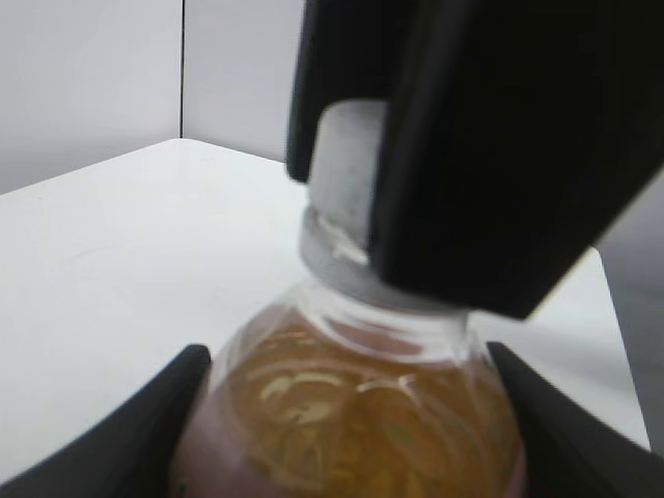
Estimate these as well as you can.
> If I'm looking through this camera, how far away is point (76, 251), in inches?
15.7 inches
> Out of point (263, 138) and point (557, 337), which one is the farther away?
point (263, 138)
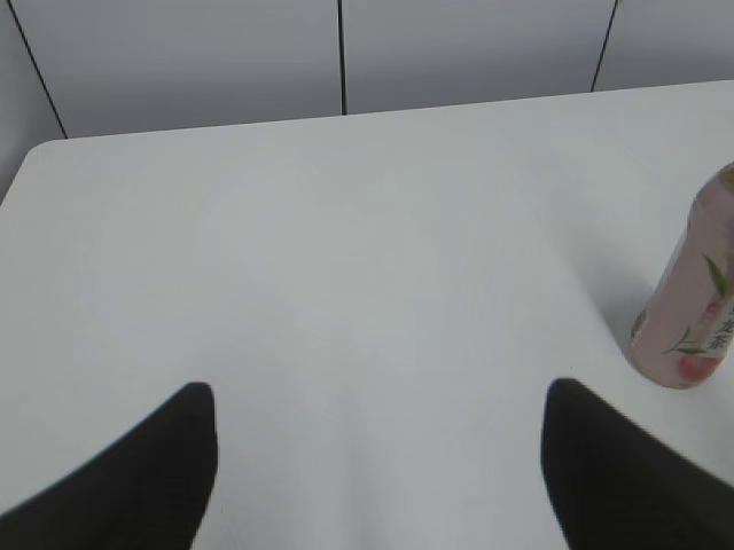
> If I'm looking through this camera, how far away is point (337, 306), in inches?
19.0 inches
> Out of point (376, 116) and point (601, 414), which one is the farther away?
point (376, 116)
